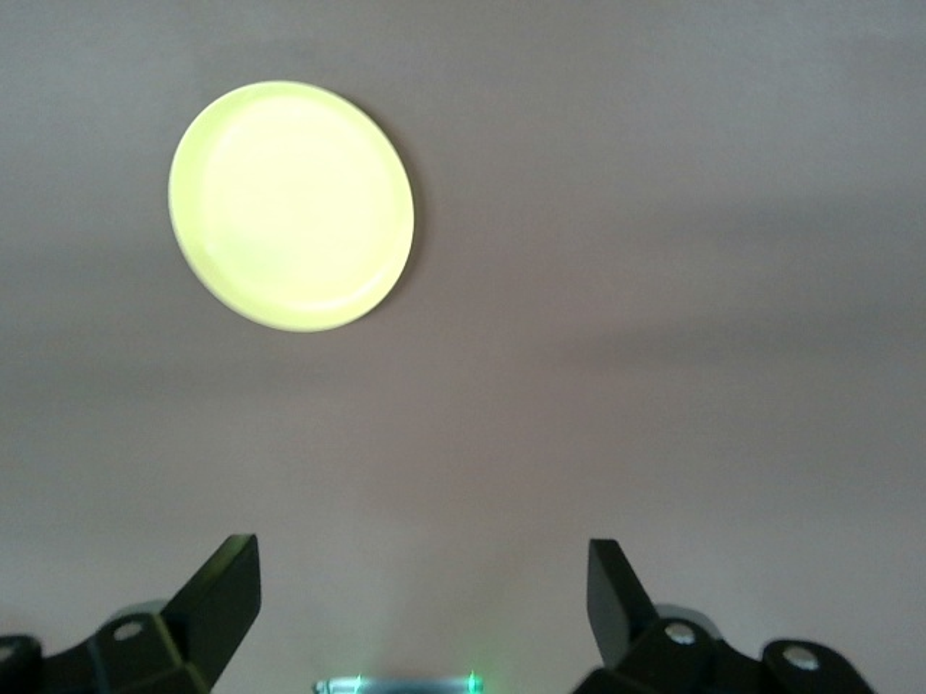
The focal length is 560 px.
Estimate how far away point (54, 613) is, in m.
0.609
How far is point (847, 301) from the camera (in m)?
0.459
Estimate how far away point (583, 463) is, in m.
0.523
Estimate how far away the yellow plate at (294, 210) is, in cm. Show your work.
Real size ≈ 18.8 cm
Edges: (291, 83), (291, 330)
Size in the image = 330 - 83 = 247 px
Distance from the camera = focal length × real size / size in the image = 560 × 18.8 / 247 = 42.6 cm
